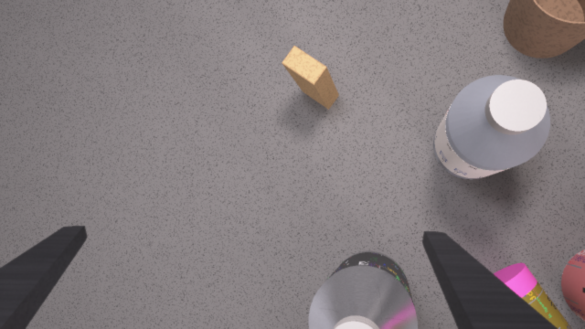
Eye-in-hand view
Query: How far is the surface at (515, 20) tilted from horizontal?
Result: Approximately 88°.
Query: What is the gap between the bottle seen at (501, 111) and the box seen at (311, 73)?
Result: Approximately 10 centimeters.
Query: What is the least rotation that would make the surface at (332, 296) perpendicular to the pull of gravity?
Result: Approximately 60°.
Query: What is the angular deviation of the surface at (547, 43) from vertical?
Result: Approximately 2°.
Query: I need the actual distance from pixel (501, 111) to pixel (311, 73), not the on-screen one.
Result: Approximately 15 centimeters.
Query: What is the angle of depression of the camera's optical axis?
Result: Approximately 76°.
